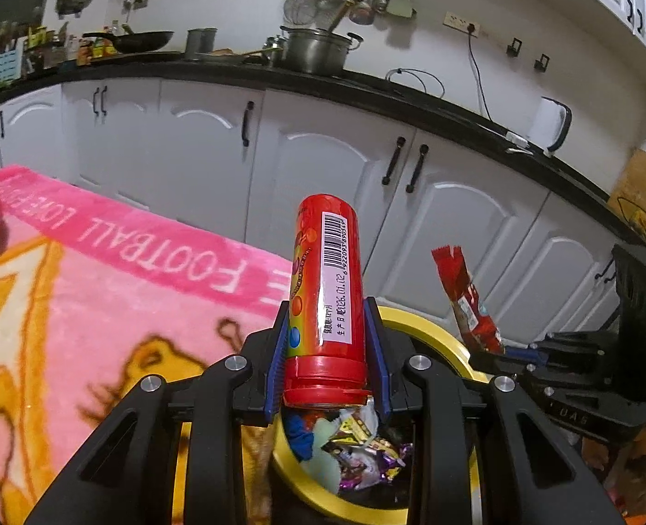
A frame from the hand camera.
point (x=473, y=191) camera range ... 0.61 metres
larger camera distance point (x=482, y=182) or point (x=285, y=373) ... Point (x=482, y=182)
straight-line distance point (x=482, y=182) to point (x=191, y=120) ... 0.82 metres
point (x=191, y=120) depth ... 0.70 metres
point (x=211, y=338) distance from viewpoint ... 0.22 metres
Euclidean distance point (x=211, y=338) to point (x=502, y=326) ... 0.93 metres
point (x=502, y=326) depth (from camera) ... 0.81 metres
